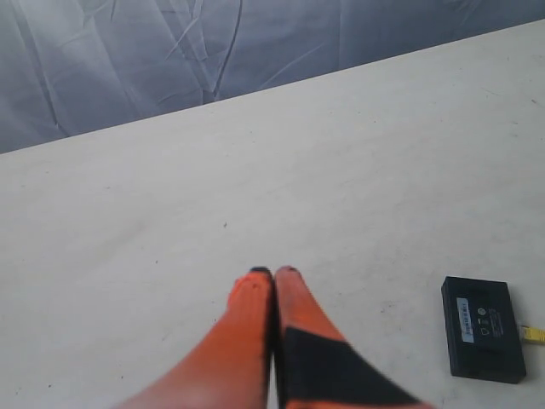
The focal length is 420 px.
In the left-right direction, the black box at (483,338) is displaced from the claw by 18 cm right.
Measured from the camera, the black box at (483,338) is 35 cm away.
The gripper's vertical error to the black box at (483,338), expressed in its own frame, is 17 cm down.
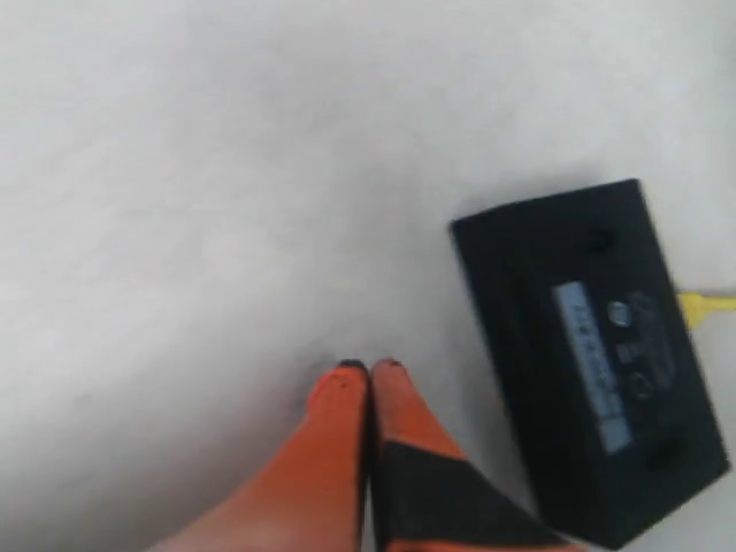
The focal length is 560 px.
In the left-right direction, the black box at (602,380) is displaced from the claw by 5 cm right.
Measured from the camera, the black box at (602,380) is 13 cm away.
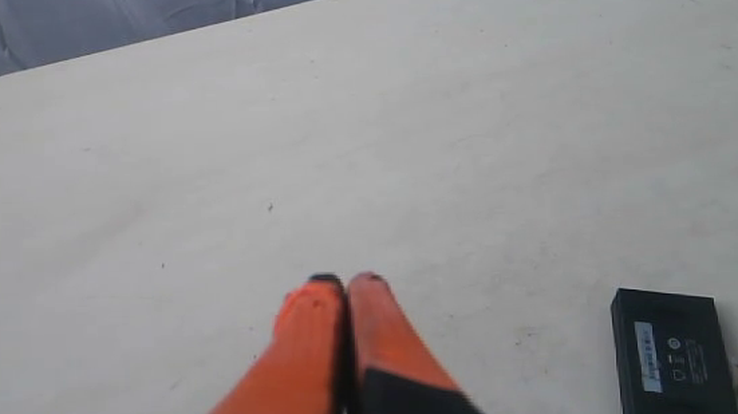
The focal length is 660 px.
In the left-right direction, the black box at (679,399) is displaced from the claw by 18 cm right.
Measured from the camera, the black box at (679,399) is 35 cm away.
